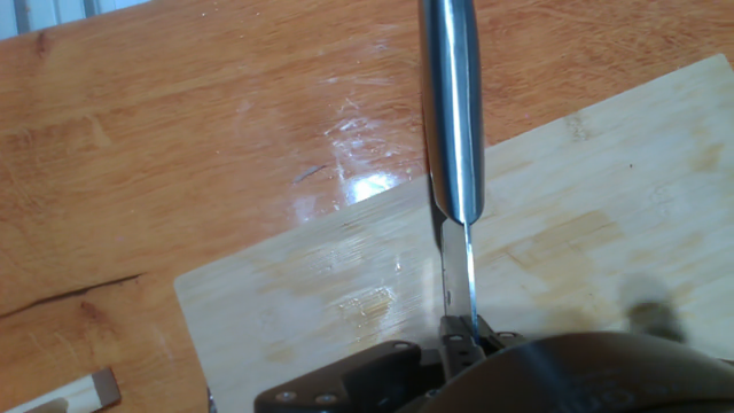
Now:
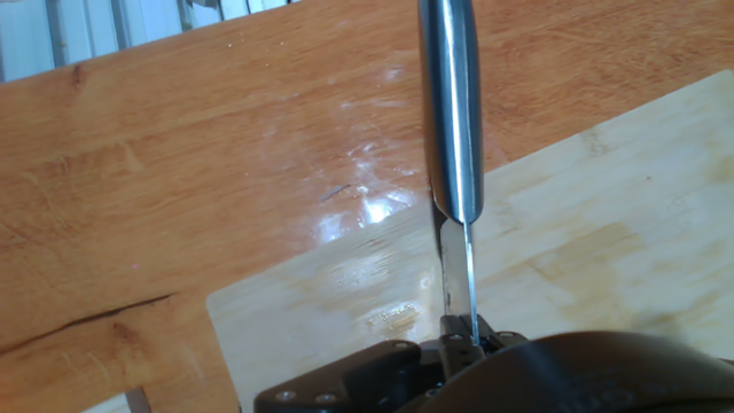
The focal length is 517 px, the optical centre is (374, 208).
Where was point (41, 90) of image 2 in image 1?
[5, 58]
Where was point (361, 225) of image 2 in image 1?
[337, 208]
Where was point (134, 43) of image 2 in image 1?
[103, 9]
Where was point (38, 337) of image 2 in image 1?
[4, 315]
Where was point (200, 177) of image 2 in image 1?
[170, 153]
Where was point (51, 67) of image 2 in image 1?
[14, 33]
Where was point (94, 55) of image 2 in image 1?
[60, 22]
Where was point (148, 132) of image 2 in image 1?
[116, 105]
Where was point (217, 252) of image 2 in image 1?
[187, 232]
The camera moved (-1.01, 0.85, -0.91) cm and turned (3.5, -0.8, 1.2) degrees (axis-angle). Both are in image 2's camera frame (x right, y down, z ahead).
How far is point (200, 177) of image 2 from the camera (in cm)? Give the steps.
Same point in image 1: (170, 153)
Lens distortion: small
Corrected for the turn = (170, 153) rotated by (-3.5, 0.8, -1.2) degrees = (178, 189)
Disparity in x = 178 - 200 = -22 px
Pixels from centre = 178 - 374 = -196 px
Depth = (focal length * move right - pixels from centre * move ahead) / disparity = (517 * (-1.01) - (-196) * (-0.91)) / (-22) = (-522.17 - 178.36) / (-22) = -700.53 / (-22) = 31.8 cm
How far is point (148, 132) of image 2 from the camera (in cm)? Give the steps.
Same point in image 1: (116, 105)
Lens distortion: small
Corrected for the turn = (116, 105) rotated by (-3.5, 0.8, -1.2) degrees = (126, 143)
Disparity in x = 126 - 148 = -22 px
Pixels from centre = 126 - 374 = -248 px
Depth = (focal length * move right - pixels from centre * move ahead) / disparity = (517 * (-1.01) - (-248) * (-0.91)) / (-22) = (-522.17 - 225.68) / (-22) = -747.85 / (-22) = 34.0 cm
